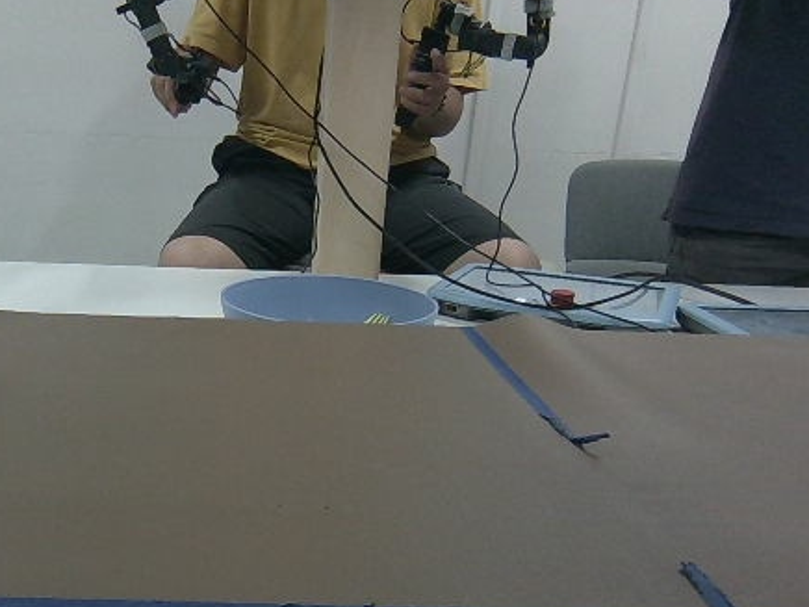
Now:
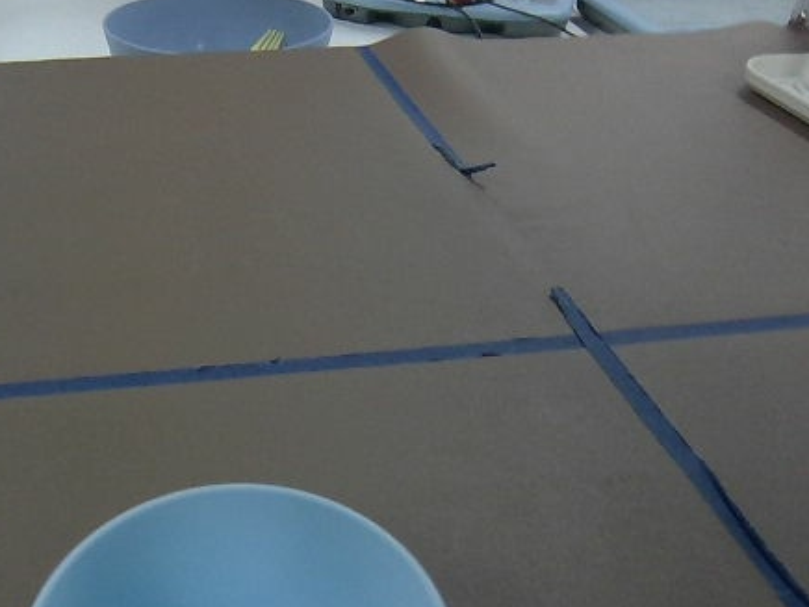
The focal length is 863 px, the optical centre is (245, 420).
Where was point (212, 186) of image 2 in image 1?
[312, 433]
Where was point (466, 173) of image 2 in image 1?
[577, 443]
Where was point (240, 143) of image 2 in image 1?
[343, 398]
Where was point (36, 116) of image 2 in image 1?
[148, 359]
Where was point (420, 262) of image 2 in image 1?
[531, 523]
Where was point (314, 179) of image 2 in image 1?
[417, 435]
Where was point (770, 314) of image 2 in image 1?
out of view
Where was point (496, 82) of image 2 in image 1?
[604, 366]
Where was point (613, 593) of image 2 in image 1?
out of view
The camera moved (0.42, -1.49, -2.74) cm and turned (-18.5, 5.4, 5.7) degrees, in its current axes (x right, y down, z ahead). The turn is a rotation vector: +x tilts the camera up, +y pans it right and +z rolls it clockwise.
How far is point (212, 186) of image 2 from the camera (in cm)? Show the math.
In image 1: (312, 433)
Lens distortion: small
Corrected for the turn = (312, 433) rotated by (18.5, -5.4, -5.7) degrees = (218, 143)
Shift in y = 143 − 186 = -43 px
Pixels from centre = 143 − 420 = -277 px
Depth = (focal length × move down − pixels from centre × move ahead) ÷ shift = (863 × (-1.49) − (-277) × (-2.74)) ÷ (-43) = (-1285.87 − 758.98) ÷ (-43) = -2044.85 ÷ (-43) = 47.6 cm
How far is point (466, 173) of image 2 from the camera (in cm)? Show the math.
In image 1: (577, 443)
Lens distortion: small
Corrected for the turn = (577, 443) rotated by (18.5, -5.4, -5.7) degrees = (487, 130)
Shift in y = 130 − 173 = -43 px
Pixels from centre = 130 − 420 = -290 px
Depth = (focal length × move down − pixels from centre × move ahead) ÷ shift = (863 × (-1.49) − (-290) × (-2.74)) ÷ (-43) = (-1285.87 − 794.6) ÷ (-43) = -2080.47 ÷ (-43) = 48.4 cm
